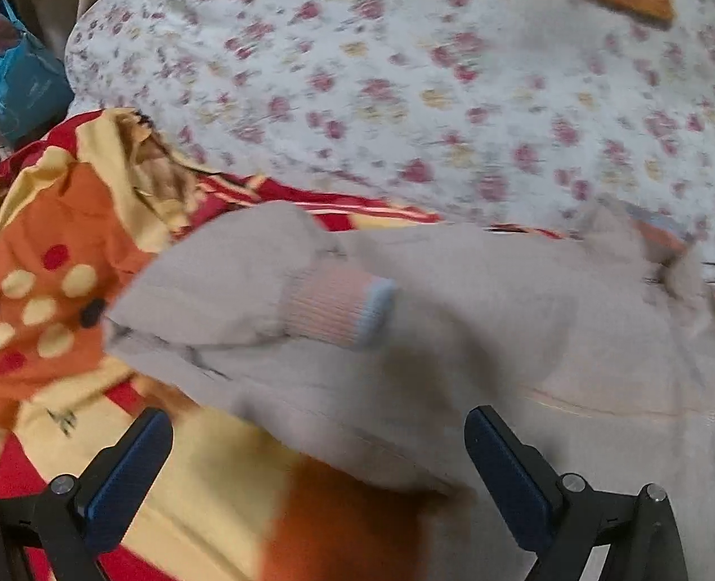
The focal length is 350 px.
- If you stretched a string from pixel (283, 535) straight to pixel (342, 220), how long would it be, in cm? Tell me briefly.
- They're about 26.1 centimetres apart.
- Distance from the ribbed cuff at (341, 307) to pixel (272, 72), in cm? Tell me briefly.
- My estimate is 30.7 centimetres.
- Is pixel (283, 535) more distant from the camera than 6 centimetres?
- yes
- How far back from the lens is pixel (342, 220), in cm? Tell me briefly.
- 31.9 centimetres or so.
